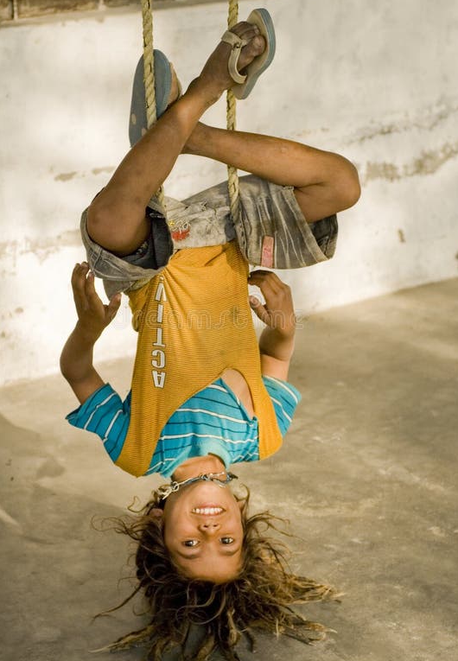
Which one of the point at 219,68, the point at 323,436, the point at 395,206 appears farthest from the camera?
the point at 395,206

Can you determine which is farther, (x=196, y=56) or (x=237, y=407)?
(x=196, y=56)

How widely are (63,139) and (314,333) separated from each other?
119 centimetres

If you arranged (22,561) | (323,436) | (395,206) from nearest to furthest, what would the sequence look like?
(22,561) → (323,436) → (395,206)

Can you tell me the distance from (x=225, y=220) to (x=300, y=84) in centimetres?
179

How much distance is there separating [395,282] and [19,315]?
1.64 m

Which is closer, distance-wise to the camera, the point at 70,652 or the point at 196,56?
the point at 70,652

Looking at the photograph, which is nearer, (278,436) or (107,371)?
(278,436)

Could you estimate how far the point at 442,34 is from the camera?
15.8 feet

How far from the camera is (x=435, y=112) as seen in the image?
487 cm

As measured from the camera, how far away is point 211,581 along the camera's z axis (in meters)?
2.71

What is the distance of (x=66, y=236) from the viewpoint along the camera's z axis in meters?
4.09

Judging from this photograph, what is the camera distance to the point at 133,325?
2.78 meters

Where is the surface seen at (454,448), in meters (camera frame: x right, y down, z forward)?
(0.67, 0.35, 3.64)

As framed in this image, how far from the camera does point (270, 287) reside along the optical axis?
284 cm

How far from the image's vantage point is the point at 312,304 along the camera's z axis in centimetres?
471

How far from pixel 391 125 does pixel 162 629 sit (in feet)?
8.59

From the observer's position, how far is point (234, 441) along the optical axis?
2800 mm

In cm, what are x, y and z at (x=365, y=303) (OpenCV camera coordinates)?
(54, -11, 483)

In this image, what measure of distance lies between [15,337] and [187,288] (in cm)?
148

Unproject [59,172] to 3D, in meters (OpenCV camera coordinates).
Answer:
(-0.56, -0.52, 4.02)

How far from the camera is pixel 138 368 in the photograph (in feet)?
9.03

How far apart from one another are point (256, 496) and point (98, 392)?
0.74 metres
